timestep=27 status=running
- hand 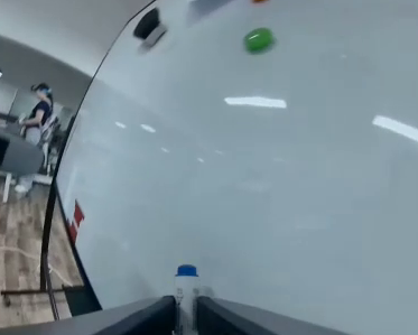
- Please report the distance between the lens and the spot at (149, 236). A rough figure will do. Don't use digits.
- six inches
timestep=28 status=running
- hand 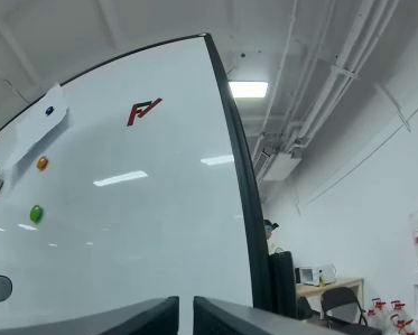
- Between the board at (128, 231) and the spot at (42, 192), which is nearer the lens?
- the board at (128, 231)
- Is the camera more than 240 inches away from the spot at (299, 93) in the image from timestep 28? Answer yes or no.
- no
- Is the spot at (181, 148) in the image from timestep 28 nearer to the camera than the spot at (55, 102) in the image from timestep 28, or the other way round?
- the spot at (181, 148) in the image from timestep 28
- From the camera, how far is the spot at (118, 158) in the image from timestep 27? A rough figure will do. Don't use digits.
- ten inches
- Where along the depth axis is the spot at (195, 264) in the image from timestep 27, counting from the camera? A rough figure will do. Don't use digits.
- five inches
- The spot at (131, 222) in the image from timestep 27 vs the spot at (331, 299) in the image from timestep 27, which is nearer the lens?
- the spot at (331, 299) in the image from timestep 27
